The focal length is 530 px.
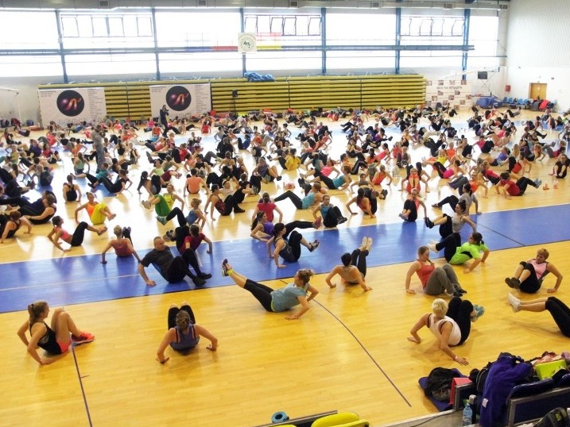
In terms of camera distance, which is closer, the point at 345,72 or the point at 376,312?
the point at 376,312

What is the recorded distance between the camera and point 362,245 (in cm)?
1059

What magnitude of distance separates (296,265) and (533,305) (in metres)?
4.78

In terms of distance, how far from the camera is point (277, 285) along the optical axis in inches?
419

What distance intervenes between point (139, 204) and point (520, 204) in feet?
38.2

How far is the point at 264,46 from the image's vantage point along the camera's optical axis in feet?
129

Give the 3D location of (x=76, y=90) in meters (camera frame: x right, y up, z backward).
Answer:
(-13.97, 8.29, -35.56)

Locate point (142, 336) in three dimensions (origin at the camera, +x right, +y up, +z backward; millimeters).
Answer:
(-2328, -2010, -8649)

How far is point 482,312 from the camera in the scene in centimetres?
862

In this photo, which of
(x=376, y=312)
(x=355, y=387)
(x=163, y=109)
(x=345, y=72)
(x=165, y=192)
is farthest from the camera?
(x=345, y=72)

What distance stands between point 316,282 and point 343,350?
103 inches

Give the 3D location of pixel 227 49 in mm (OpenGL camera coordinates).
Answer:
(-4149, 11889, -38501)

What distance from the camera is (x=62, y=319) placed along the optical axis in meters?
8.08

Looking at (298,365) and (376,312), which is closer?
(298,365)

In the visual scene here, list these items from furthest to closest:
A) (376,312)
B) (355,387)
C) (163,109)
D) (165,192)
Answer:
(163,109), (165,192), (376,312), (355,387)

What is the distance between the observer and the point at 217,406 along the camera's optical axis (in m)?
6.82

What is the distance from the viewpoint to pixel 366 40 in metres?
42.3

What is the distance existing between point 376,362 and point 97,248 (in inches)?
315

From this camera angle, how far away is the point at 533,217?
1446cm

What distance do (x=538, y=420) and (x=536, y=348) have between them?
8.68 ft

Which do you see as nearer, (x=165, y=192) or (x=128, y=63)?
(x=165, y=192)

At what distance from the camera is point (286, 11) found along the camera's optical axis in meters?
39.8

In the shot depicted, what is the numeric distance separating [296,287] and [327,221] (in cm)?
480
